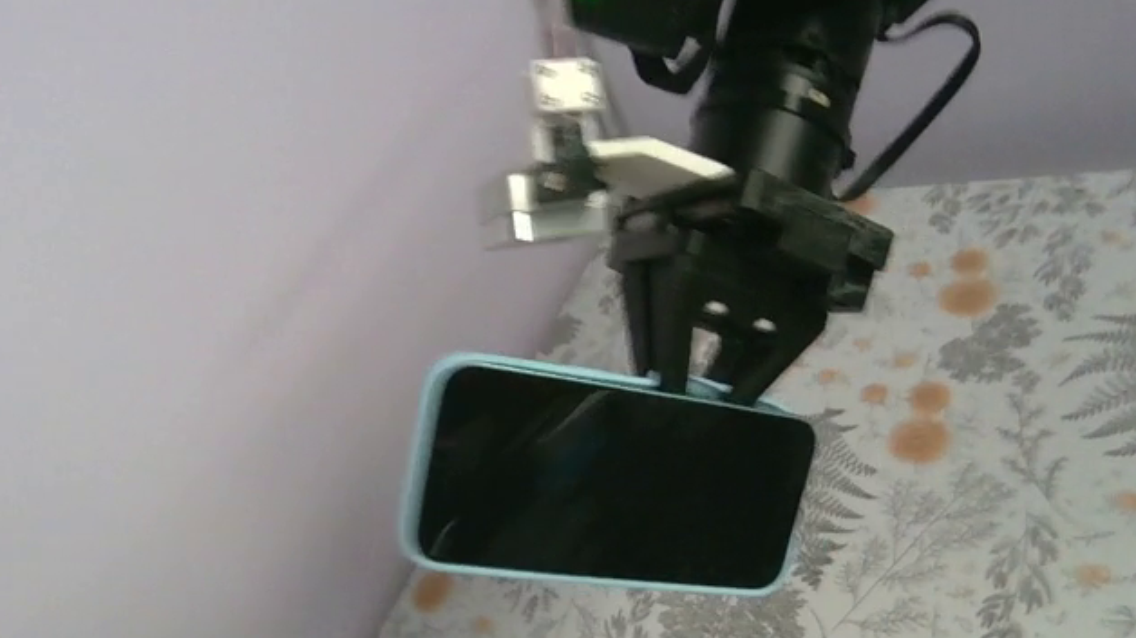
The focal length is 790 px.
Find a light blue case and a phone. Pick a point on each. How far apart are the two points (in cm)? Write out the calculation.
Light blue case: pixel (411, 530), depth ≈ 26.0 cm
Phone: pixel (594, 479), depth ≈ 27.3 cm
Gap in the image plane ≈ 6.3 cm
Depth gap = 27.3 - 26.0 = 1.3 cm
Total distance = sqrt(gap in the image plane^2 + depth gap^2) = sqrt(6.3^2 + 1.3^2) = 6.4 cm
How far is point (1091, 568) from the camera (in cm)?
46.5
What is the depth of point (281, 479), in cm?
59.2
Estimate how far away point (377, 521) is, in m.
0.677
